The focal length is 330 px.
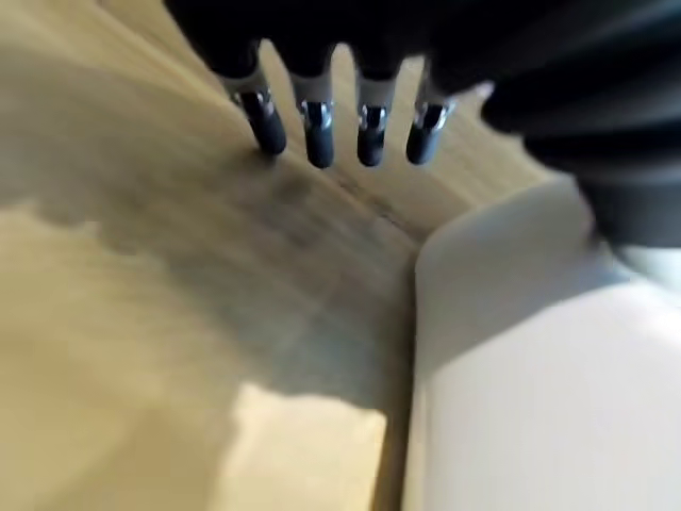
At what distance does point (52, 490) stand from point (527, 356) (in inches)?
4.76

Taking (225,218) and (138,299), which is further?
(225,218)

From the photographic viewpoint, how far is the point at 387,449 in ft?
0.351

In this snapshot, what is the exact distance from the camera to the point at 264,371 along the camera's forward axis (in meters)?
0.099

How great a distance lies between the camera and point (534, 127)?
0.251 feet

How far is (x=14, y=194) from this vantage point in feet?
0.279

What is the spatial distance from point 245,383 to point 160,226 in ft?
0.182

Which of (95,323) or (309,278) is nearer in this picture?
(95,323)

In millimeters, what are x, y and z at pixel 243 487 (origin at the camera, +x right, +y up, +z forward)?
(-25, -51, 80)

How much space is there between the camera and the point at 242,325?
0.337 ft

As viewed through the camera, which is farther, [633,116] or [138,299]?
[138,299]

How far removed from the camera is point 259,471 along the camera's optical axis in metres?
0.084

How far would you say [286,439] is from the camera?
92 mm

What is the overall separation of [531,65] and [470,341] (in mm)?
85

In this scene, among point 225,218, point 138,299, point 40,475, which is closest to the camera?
point 40,475

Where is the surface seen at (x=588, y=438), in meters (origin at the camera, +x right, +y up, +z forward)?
(0.063, -0.043, 0.087)

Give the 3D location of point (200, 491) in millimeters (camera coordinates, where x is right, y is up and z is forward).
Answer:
(-33, -49, 75)

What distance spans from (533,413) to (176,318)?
0.341 ft

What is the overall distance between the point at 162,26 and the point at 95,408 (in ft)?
0.556

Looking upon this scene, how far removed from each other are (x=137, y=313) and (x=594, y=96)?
113mm

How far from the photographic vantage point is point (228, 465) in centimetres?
8.1

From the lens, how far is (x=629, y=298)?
105 millimetres

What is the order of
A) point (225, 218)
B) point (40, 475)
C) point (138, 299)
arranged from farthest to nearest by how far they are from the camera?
point (225, 218) > point (138, 299) > point (40, 475)
